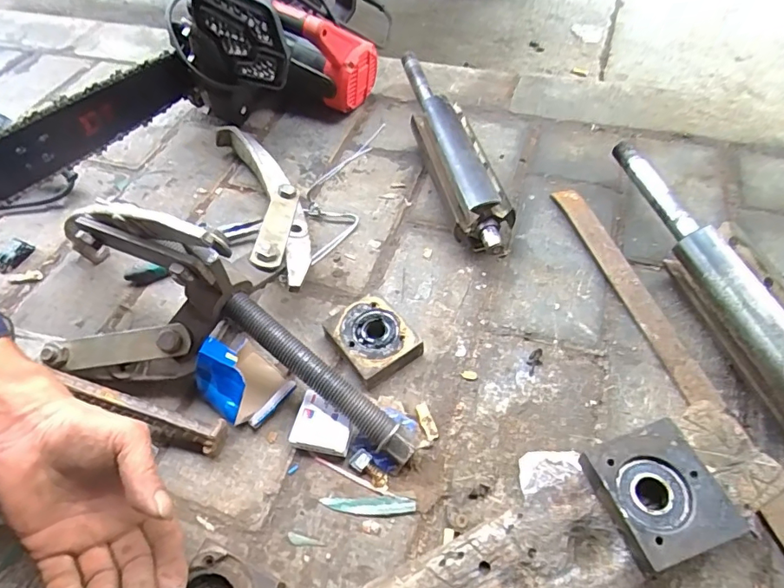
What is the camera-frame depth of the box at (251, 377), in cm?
45.2
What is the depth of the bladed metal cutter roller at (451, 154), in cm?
63.6
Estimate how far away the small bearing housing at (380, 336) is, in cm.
49.1
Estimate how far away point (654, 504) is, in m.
0.32
